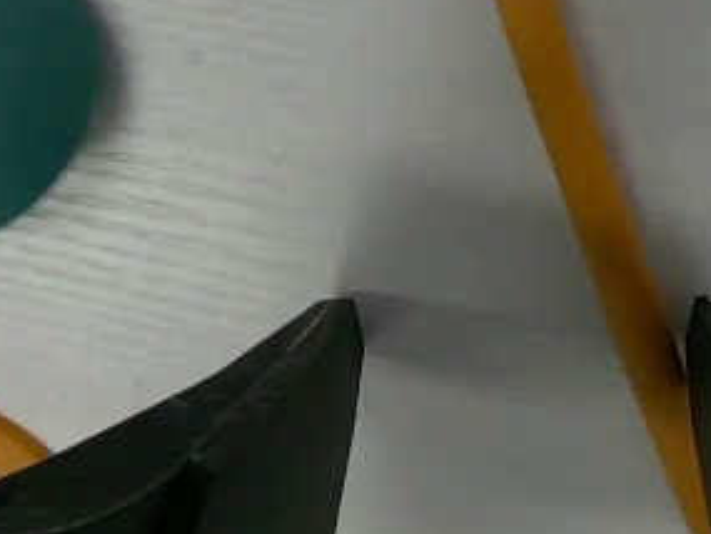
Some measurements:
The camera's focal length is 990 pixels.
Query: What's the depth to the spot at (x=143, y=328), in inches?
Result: 6.2 inches.
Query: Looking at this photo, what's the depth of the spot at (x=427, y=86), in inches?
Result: 5.3 inches.
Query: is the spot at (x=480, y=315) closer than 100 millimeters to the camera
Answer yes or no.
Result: No.
